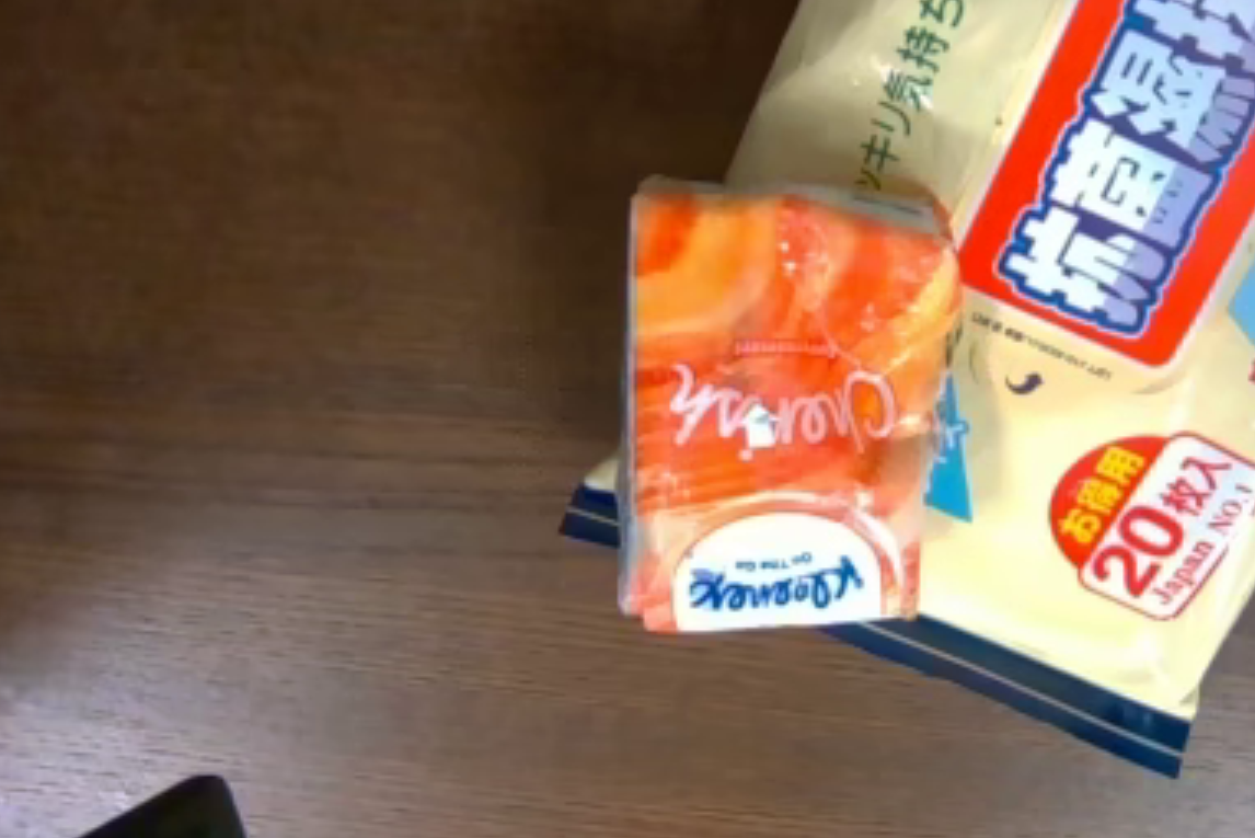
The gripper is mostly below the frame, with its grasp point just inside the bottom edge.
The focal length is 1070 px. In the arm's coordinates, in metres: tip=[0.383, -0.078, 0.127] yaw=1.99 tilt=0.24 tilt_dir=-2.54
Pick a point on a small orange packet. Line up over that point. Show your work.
Small orange packet: at (793, 287)
Where the gripper would land: (795, 542)
Gap right in the picture ≈ -0.001 m
Gap up in the picture ≈ 0.042 m
Picture right, in the arm's axes = (cos(yaw), sin(yaw)) = (cos(1.99), sin(1.99)) = (-0.407, 0.913)
Picture up, in the arm's axes = (-sin(yaw), cos(yaw)) = (-0.913, -0.407)
Move = gap right * picture right + gap up * picture up = -0.001 * (-0.407, 0.913) + 0.042 * (-0.913, -0.407) = (-0.038, -0.018) m
Goal = tip + move = (0.383, -0.078) + (-0.038, -0.018) = (0.345, -0.096) m
Distance to move = sqrt((-0.038)^2 + (-0.018)^2) = 0.042 m
Lined up already (within 0.02 m)? 0.042 >= 0.02, so no
